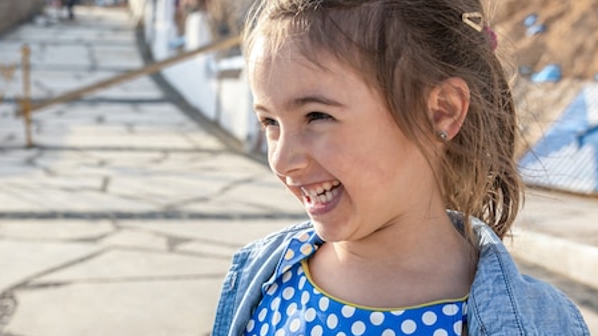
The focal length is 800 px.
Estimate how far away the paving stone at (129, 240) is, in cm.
381.1
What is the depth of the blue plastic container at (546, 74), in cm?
666.6
